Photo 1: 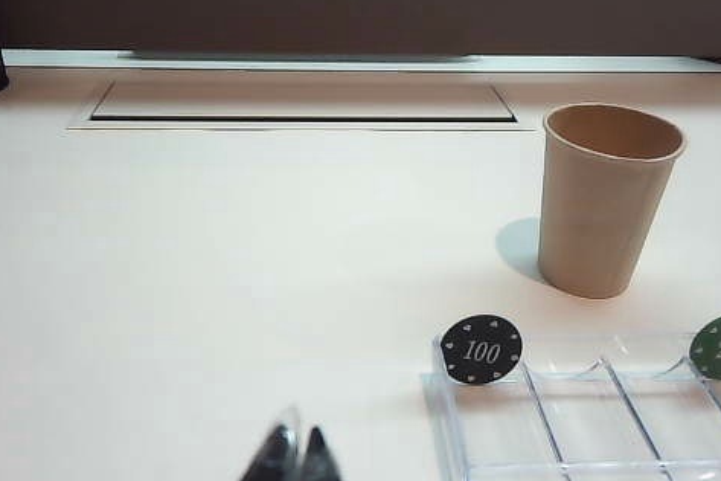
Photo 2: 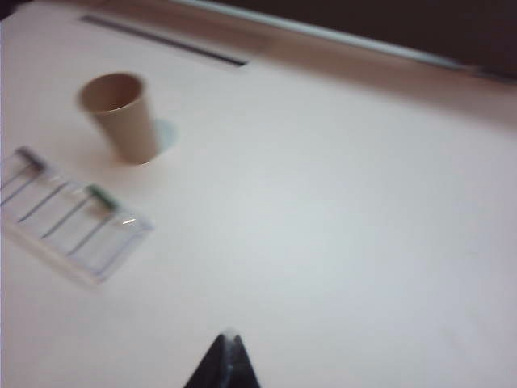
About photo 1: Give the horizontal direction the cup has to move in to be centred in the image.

left

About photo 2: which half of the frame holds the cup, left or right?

left

